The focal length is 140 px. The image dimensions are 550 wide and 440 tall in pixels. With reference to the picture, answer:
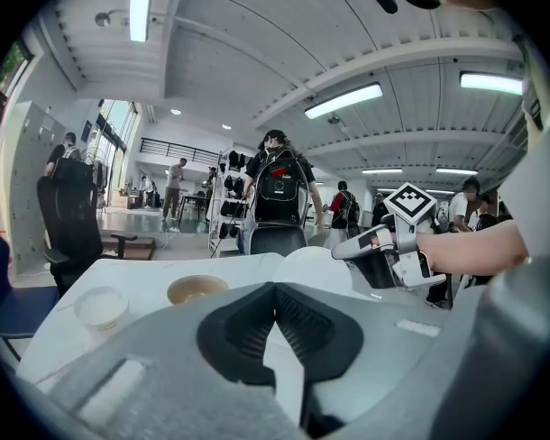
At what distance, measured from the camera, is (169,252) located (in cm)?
192.7

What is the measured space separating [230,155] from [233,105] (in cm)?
126.4

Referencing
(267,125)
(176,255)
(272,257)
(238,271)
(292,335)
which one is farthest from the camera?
(267,125)

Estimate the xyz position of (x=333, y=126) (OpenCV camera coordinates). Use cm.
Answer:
(132.1, -209.9, 256.4)

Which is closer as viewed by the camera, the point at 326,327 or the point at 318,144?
the point at 326,327

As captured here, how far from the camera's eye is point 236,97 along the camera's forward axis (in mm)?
1946

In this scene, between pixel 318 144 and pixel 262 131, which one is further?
pixel 318 144

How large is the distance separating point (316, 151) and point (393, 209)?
4.247 metres

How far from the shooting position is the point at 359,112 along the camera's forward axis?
1901 millimetres

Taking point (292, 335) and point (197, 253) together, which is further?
point (197, 253)

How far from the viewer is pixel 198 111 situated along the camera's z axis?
2.066 m

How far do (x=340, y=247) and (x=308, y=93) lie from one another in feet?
7.881

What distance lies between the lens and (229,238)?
232.5 centimetres

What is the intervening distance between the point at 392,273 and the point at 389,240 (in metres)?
0.054

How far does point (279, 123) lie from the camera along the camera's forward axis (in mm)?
2712

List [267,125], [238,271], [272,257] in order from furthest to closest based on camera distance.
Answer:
[267,125]
[272,257]
[238,271]

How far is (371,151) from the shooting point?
3123mm

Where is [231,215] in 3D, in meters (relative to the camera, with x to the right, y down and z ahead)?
(-0.736, -0.067, 2.220)

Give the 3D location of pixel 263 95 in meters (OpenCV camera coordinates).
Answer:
(-0.191, -2.209, 1.875)

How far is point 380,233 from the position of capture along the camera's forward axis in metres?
0.185

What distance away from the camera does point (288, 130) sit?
298.4 centimetres

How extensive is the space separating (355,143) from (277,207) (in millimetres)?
3359

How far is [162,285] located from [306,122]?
3.428 m
